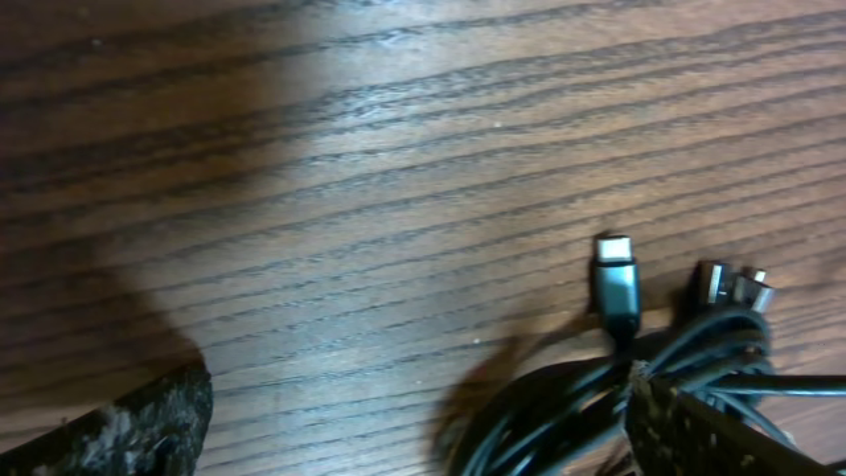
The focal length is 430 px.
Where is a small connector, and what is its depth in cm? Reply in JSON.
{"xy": [615, 283], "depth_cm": 12.2}
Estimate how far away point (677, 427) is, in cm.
7.7
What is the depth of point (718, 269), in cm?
13.7
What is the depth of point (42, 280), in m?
0.078
